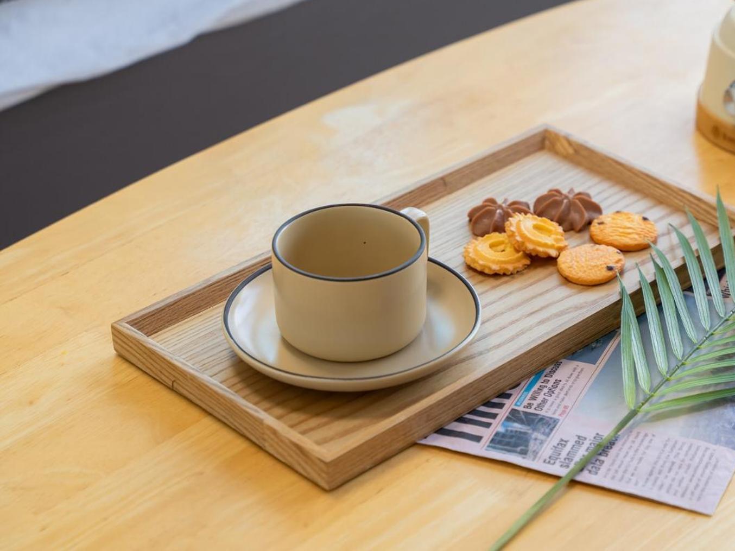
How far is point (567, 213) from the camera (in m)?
1.070
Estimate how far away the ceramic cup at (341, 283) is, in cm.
82.9
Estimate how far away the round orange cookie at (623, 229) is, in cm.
104.8
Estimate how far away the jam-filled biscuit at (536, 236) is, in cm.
102.5
